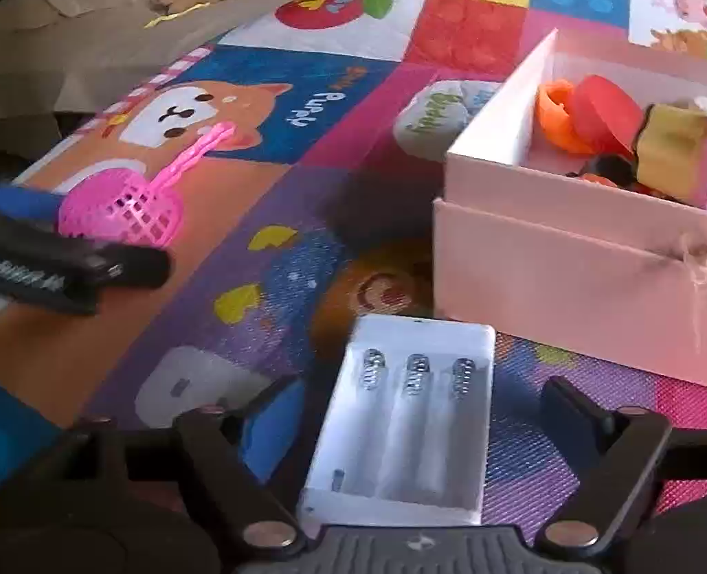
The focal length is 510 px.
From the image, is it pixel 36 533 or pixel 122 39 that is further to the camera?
pixel 122 39

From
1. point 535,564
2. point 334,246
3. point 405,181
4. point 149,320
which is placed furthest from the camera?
point 405,181

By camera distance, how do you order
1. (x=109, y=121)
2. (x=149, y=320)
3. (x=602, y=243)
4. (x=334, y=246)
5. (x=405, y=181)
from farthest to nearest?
(x=109, y=121) > (x=405, y=181) > (x=334, y=246) > (x=149, y=320) > (x=602, y=243)

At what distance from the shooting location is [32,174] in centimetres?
32.1

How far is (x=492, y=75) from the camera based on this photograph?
392mm

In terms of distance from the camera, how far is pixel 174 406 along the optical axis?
6.76 inches

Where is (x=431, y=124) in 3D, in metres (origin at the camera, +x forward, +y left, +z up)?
(0.324, -0.050, 0.107)

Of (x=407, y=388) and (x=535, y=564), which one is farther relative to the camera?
(x=407, y=388)

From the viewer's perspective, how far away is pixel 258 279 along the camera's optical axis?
0.721ft

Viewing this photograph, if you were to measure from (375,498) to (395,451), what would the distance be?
1.7 cm

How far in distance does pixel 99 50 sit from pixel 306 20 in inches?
37.78

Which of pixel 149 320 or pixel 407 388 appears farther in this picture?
pixel 149 320

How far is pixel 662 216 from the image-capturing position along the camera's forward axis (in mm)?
123

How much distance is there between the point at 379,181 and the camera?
0.891 ft

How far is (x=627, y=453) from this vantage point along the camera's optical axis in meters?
0.072

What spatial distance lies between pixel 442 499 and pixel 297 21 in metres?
0.475

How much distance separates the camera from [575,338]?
0.536 feet

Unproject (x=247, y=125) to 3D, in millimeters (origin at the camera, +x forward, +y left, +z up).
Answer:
(349, 78, 113)

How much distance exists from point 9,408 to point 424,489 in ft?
0.553

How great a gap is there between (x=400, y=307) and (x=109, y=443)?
0.446 feet

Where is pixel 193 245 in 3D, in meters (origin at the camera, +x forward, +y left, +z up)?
(0.244, 0.079, 0.020)

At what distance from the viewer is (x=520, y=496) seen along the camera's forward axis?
134 mm

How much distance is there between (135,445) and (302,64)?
1.369ft
